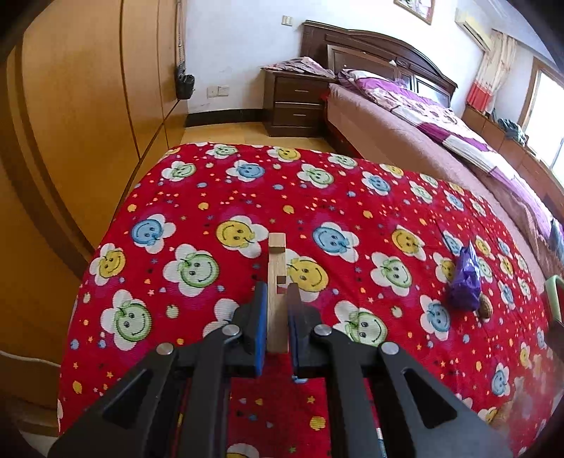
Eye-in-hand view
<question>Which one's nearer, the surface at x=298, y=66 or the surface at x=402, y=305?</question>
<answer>the surface at x=402, y=305</answer>
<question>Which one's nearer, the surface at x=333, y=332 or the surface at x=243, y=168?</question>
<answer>the surface at x=333, y=332</answer>
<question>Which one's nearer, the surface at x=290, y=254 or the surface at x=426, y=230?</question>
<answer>the surface at x=290, y=254</answer>
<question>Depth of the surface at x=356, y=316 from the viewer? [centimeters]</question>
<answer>12.5 centimeters</answer>
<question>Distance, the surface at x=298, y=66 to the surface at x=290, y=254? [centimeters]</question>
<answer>160.3 centimeters</answer>
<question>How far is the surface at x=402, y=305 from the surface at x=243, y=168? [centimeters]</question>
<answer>19.5 centimeters</answer>
